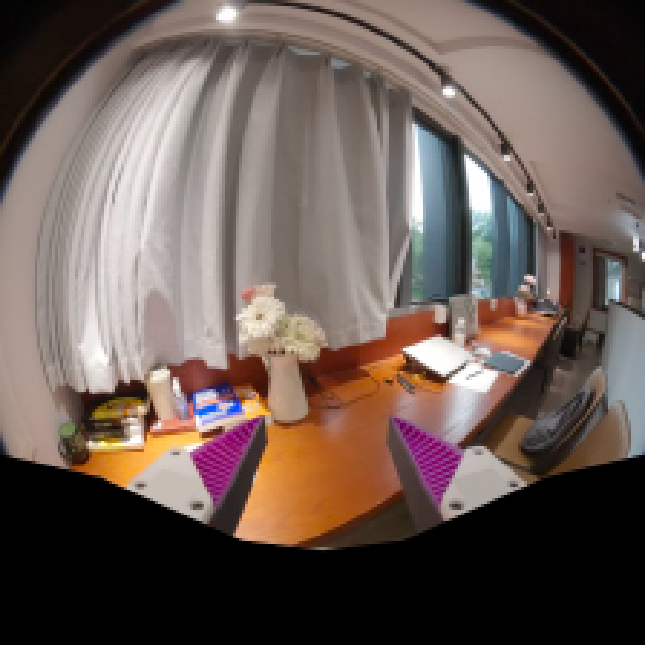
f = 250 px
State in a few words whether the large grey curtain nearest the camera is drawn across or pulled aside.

Drawn across

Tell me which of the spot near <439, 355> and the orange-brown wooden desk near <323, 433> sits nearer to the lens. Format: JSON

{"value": "orange-brown wooden desk"}

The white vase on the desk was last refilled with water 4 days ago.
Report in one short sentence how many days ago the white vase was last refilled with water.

The white vase was last refilled 4 days ago.

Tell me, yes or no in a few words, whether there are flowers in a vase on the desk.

Yes, there are.

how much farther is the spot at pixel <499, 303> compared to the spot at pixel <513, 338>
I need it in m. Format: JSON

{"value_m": 0.488}

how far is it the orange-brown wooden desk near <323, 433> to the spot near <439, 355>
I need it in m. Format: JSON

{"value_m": 0.657}

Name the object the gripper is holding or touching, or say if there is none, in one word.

Nothing

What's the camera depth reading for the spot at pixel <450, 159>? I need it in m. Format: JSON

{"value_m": 1.329}

